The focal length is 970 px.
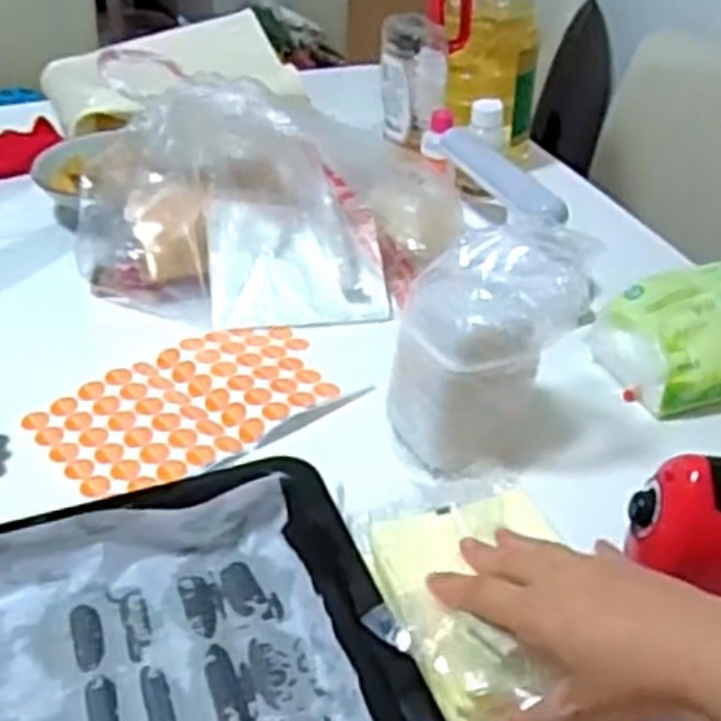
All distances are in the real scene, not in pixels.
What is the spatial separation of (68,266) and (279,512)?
32.5 cm

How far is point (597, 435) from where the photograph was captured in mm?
662

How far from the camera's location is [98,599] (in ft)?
1.797

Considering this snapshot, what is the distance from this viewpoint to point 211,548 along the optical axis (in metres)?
0.573

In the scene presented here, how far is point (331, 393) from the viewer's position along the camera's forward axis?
69.4cm

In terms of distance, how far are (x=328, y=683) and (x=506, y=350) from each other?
21.5 cm

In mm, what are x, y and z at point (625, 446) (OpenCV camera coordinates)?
(183, 59, 661)

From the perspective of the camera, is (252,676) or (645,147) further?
(645,147)

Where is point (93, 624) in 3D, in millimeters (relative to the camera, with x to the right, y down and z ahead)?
(-147, 146, 534)

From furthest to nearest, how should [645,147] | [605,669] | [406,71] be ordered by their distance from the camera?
[645,147] > [406,71] > [605,669]

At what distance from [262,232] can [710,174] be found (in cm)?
51.8

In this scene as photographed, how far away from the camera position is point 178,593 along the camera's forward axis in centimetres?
55.1

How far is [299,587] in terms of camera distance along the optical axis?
0.551 meters

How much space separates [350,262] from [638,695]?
0.440 meters

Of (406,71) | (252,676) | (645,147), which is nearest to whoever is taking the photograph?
(252,676)

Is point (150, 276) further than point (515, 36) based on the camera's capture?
No

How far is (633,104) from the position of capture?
1087mm

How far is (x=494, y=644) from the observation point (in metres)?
0.483

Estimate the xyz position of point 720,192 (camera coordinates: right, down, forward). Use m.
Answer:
(0.381, -0.177, 1.027)

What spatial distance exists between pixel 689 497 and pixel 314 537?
0.210 m

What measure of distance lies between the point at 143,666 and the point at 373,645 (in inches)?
4.87

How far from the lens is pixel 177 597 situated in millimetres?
548

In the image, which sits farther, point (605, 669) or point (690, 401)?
point (690, 401)
